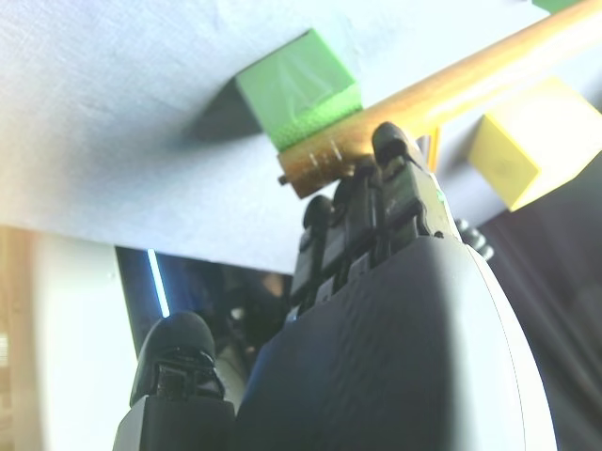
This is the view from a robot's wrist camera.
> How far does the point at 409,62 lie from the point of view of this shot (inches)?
Roughly 11.6 inches.
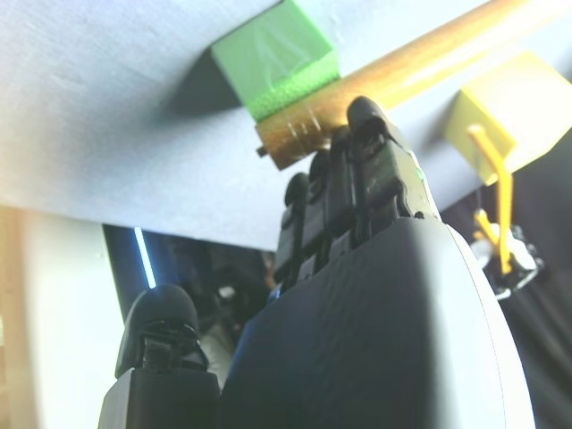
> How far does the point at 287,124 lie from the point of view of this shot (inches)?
Roughly 7.2 inches.
